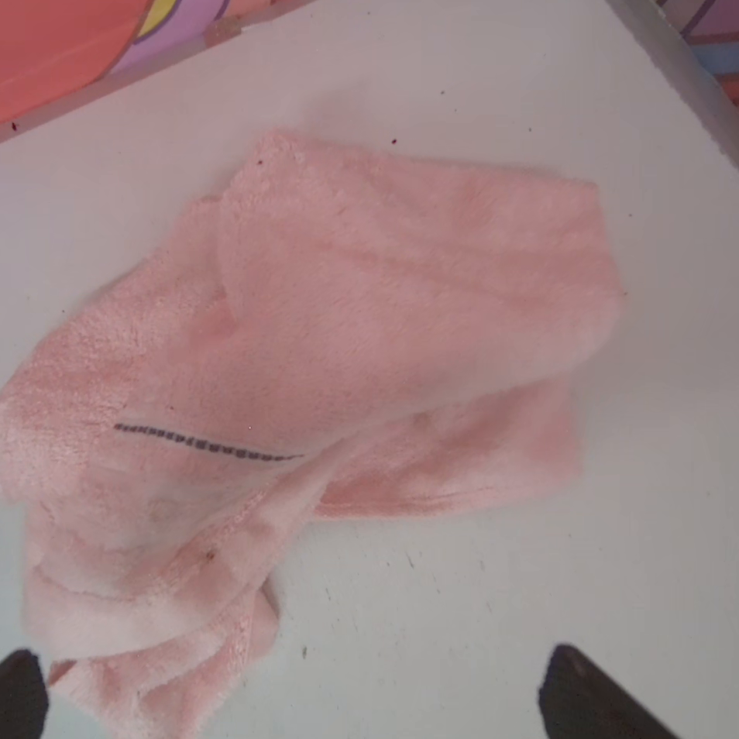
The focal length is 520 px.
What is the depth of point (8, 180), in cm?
28.6
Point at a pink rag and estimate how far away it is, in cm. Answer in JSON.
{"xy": [302, 335], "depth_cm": 14.7}
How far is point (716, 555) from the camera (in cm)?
19.0
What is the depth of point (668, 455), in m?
0.202
